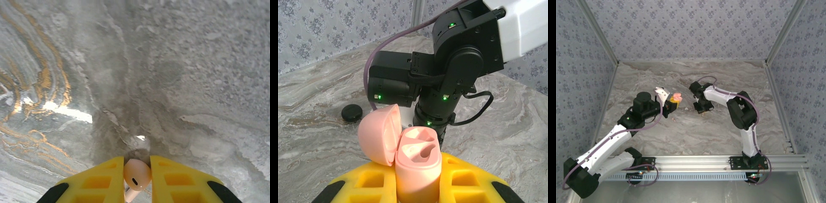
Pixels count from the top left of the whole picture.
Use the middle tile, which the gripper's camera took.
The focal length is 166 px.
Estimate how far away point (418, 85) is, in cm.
20.7
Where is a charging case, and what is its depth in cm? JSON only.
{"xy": [419, 165], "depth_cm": 6.4}
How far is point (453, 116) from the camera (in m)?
0.27
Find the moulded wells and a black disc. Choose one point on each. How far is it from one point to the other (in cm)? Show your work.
Moulded wells: at (419, 144), depth ≈ 7.8 cm
Black disc: at (353, 112), depth ≈ 39.7 cm
Difference in the image plane ≈ 15.1 cm
Depth difference = 39.7 − 7.8 = 31.9 cm
Straight-line distance = √(difference in the image plane² + depth difference²) = √(15.1² + 31.9²) = 35.3 cm
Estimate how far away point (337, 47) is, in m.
0.60
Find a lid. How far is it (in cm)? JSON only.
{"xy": [378, 135], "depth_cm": 6.5}
